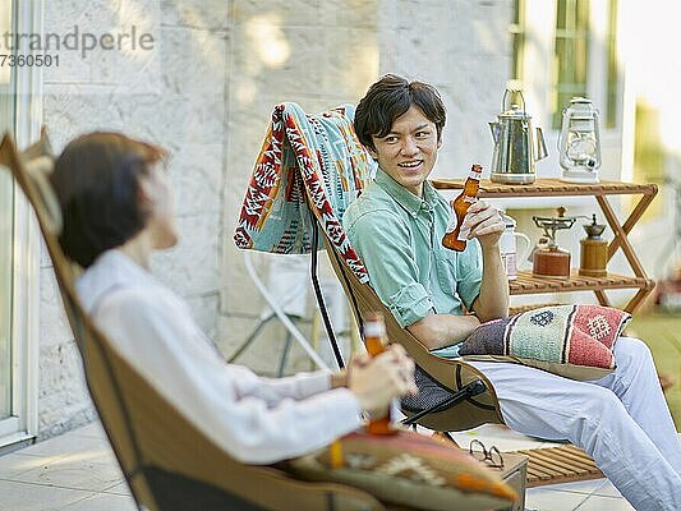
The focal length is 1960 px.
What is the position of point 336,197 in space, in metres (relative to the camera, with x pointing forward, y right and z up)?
(5.25, -0.01, 0.16)

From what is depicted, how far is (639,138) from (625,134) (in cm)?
357

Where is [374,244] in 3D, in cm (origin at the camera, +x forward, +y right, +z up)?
(488, 9, 3)

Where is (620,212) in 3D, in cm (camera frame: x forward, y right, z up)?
(1184, 169, 26)

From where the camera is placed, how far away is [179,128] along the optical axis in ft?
25.0

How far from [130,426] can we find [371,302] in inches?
72.9

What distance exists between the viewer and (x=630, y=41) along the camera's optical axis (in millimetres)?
11296

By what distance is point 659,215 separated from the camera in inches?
587

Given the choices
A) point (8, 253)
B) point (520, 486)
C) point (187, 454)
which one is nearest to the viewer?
point (187, 454)

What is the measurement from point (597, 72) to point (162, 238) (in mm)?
7878

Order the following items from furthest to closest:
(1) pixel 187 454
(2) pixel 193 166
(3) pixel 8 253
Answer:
(2) pixel 193 166, (3) pixel 8 253, (1) pixel 187 454

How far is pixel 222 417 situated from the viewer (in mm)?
2967

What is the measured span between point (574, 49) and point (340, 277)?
5.69 m

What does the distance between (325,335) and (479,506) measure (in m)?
4.65

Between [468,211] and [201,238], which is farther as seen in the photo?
[201,238]

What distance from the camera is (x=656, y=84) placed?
49.2 feet

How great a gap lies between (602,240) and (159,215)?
11.1 ft

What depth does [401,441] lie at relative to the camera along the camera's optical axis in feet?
10.8

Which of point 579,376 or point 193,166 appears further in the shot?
point 193,166

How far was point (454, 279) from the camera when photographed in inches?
203

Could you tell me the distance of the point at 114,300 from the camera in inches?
119

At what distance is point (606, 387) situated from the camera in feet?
16.5

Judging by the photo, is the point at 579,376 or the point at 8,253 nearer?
the point at 579,376
